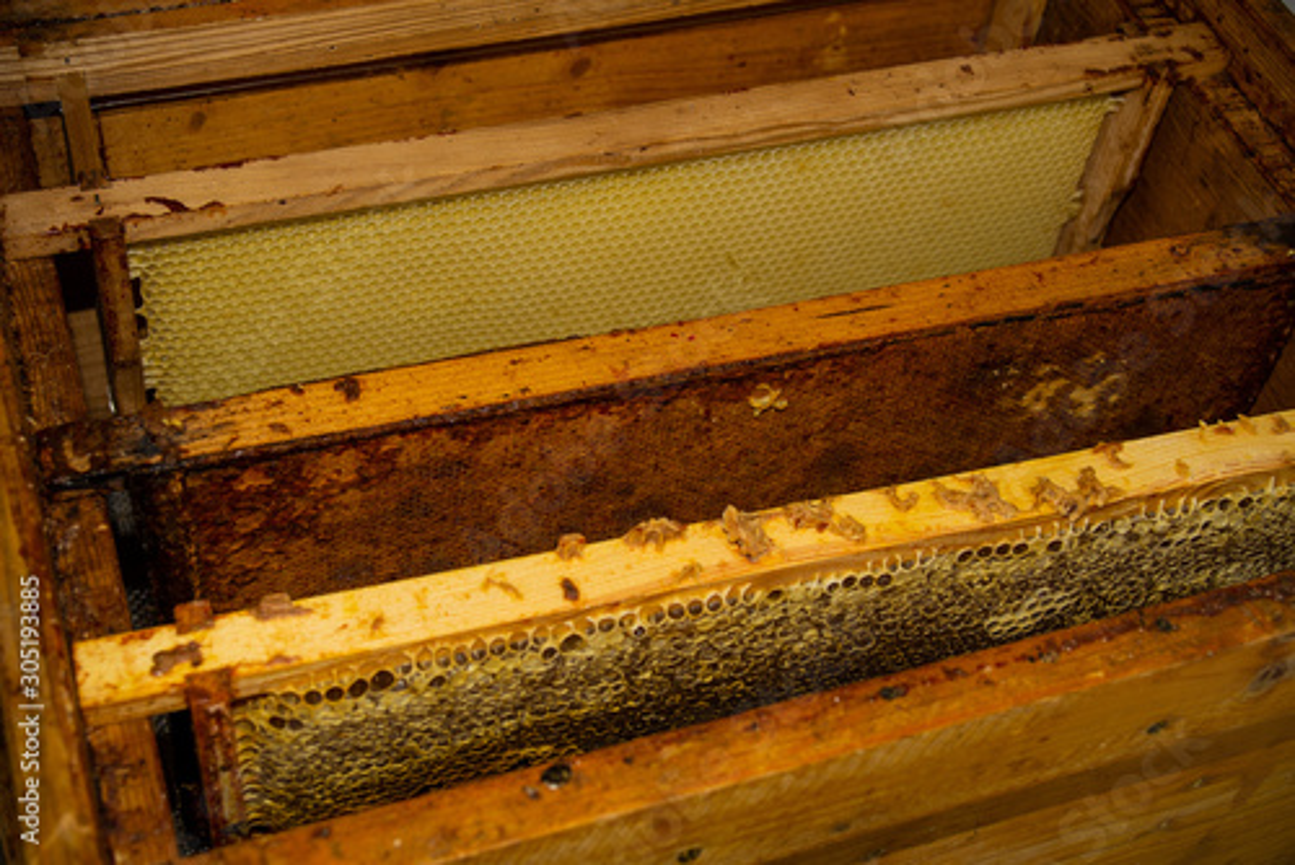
Work out how long the empty honeycomb at (604,255) is. Answer in millimetres. Reply in plain English.
Answer: Approximately 390 mm.
